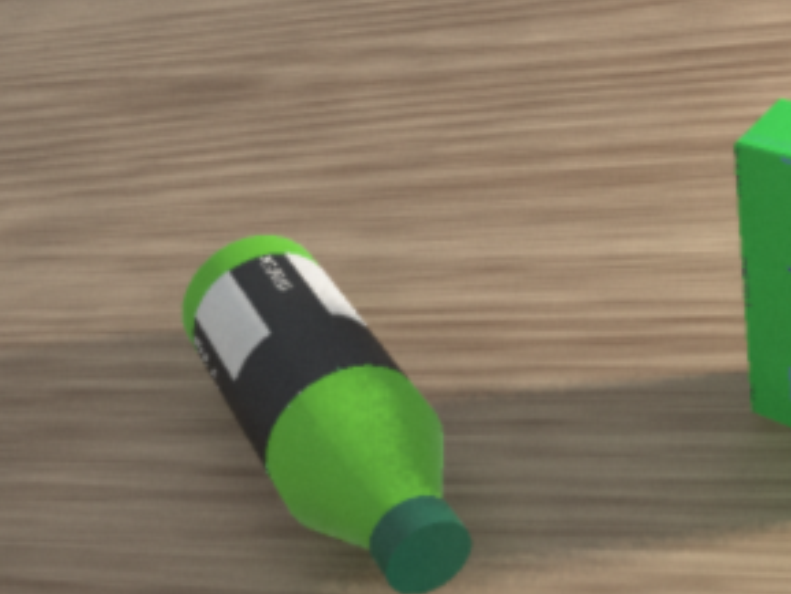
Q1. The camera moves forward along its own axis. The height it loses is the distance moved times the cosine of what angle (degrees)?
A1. 51°

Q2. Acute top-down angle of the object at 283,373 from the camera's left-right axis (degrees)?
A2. 64°

